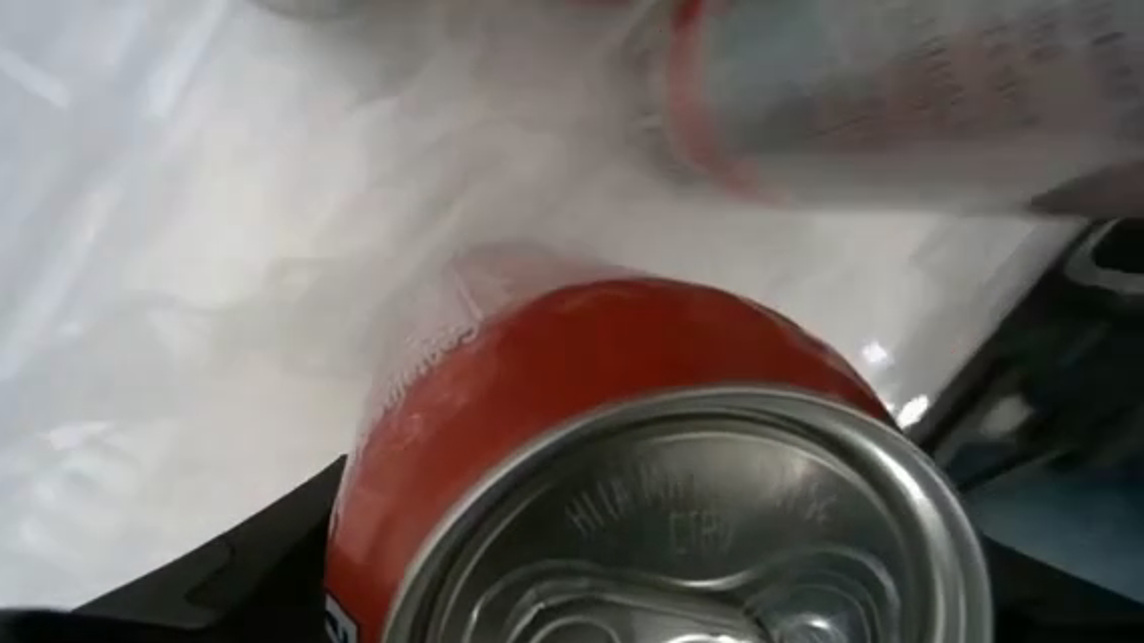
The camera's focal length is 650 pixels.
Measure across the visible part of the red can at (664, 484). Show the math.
Actual span ≈ 6.4 cm
Edge pixels: (342, 484), (947, 484)
Span in the image = 947 − 342 = 605 px
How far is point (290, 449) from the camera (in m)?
0.178
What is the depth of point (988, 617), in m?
0.061
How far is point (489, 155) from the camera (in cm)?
16.3
